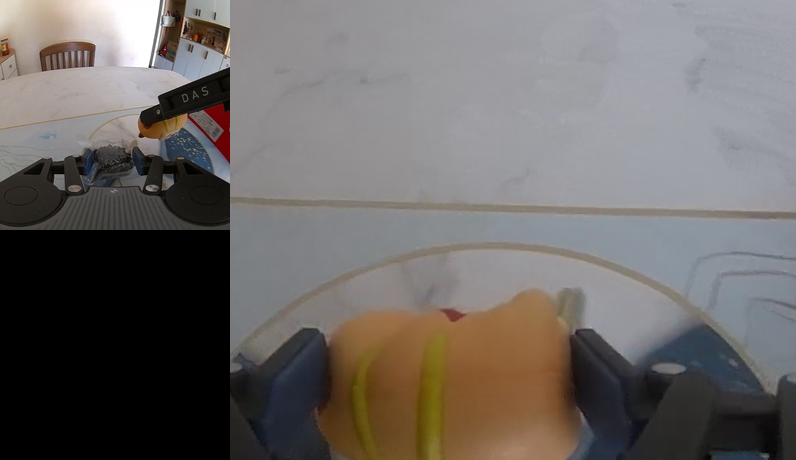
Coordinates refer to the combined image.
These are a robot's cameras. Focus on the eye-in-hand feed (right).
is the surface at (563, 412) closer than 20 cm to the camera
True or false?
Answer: true
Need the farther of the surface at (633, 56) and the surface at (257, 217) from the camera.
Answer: the surface at (633, 56)
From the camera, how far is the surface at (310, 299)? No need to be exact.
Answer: approximately 25 cm
